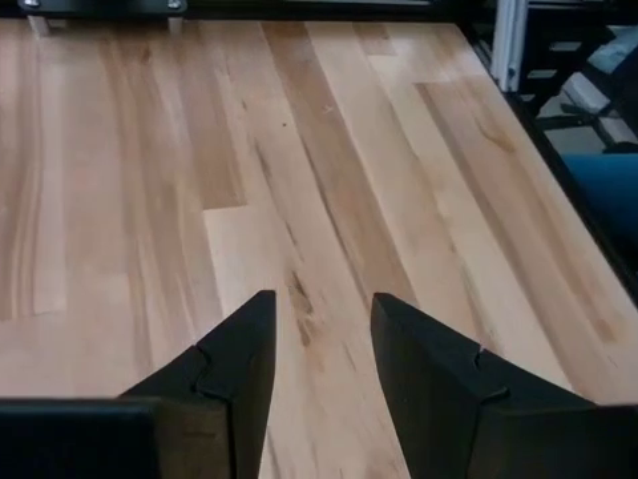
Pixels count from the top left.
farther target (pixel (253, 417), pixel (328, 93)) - pixel (328, 93)
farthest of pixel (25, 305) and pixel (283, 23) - pixel (283, 23)
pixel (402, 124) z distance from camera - 0.392 m
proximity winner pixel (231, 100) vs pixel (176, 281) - pixel (176, 281)
